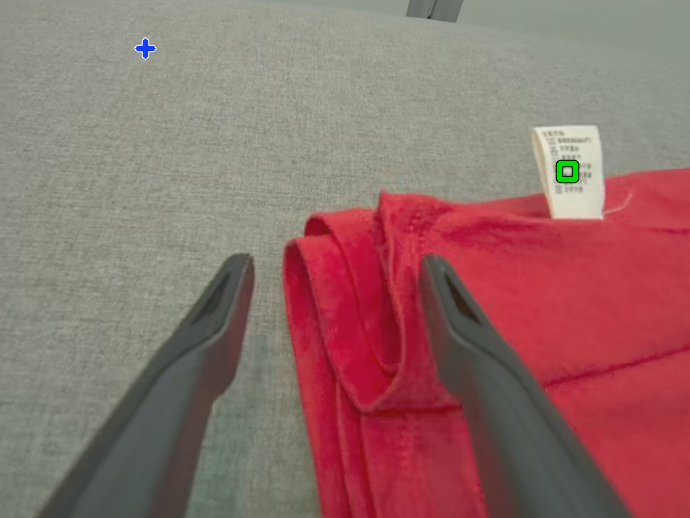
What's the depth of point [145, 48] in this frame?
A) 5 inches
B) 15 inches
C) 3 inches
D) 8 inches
D)

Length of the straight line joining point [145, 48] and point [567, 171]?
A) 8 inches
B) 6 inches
A)

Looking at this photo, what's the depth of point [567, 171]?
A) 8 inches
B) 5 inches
B)

